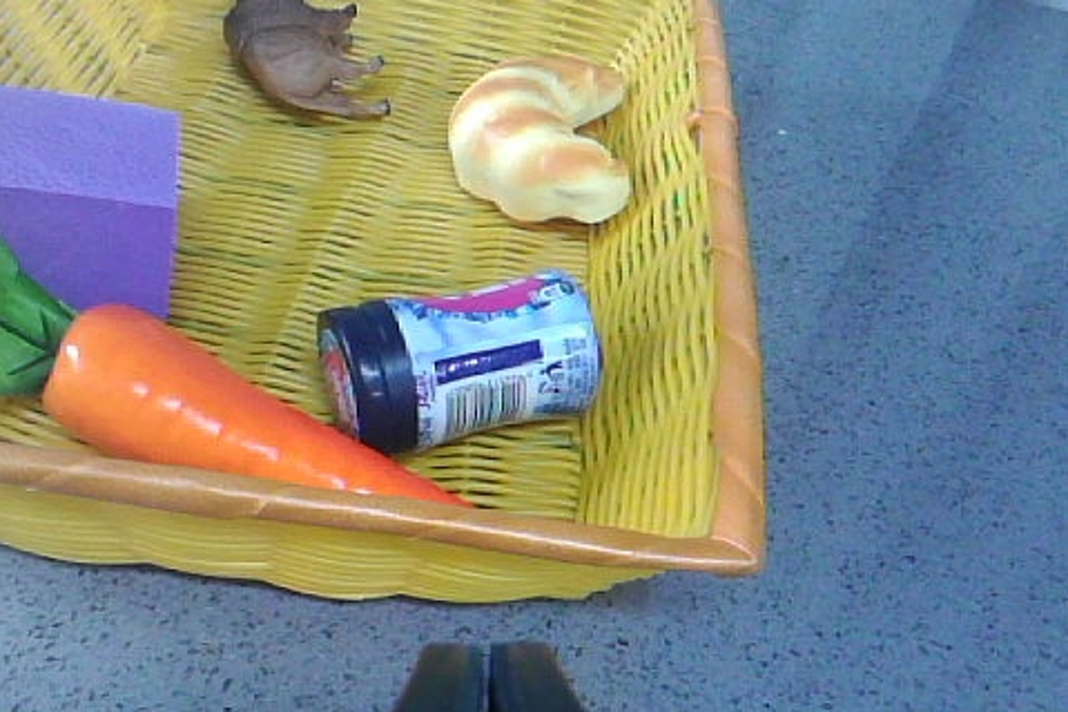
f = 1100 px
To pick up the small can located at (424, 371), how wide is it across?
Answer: 4.1 cm
